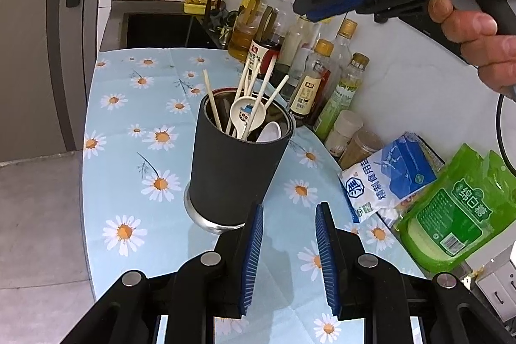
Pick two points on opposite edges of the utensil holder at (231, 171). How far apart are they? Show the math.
Real size ~ 9.7 cm
Edge pixels: (192, 158), (274, 172)
Size in the image = sqrt((274 - 192)**2 + (172 - 158)**2) = 83 px
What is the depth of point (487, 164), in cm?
30.4
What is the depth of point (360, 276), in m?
0.07
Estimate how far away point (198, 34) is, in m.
0.96
